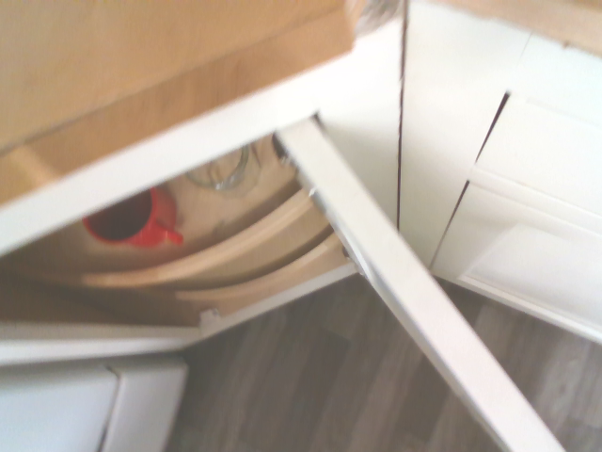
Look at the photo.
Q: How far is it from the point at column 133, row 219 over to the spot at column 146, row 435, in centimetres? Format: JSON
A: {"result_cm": 46.1}
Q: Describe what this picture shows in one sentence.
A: A slightly blurry, tilted view of a kitchen shows white cabinets with an open corner cupboard holding a red mug and something clear like glass on a curved wooden shelf.
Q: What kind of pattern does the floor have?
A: The floor has a grey-brown wood-plank look with streaky grain.
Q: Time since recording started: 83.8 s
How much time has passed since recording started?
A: 83.8 seconds have passed since recording started.
